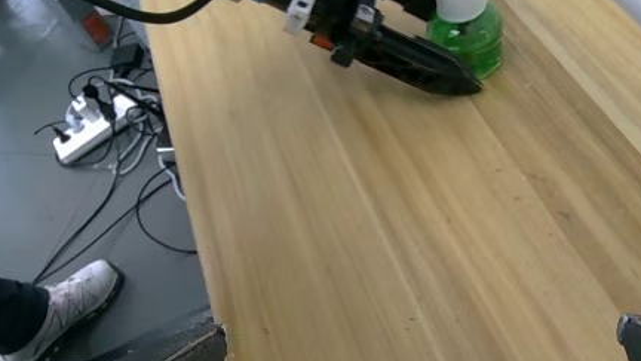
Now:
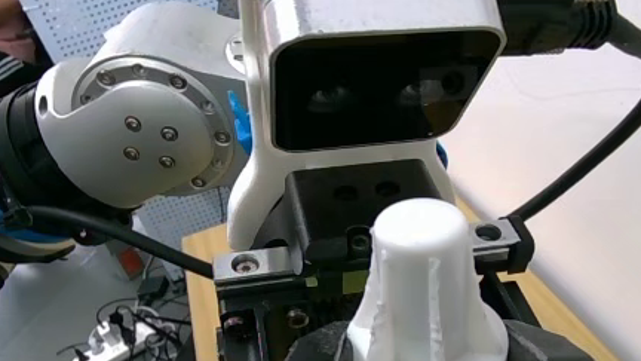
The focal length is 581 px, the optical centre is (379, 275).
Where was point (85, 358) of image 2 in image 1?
[66, 137]
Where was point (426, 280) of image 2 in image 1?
moved
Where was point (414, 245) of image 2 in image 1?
moved
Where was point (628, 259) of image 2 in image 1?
out of view
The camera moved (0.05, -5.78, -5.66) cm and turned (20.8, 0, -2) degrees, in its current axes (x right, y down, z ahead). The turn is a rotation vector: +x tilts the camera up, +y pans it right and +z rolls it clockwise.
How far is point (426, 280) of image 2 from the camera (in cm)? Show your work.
Same point in image 1: it moved, so can't triangulate
Depth ≈ 8.1 cm
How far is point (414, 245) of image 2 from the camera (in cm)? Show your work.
Same point in image 1: it moved, so can't triangulate
Depth ≈ 7.9 cm
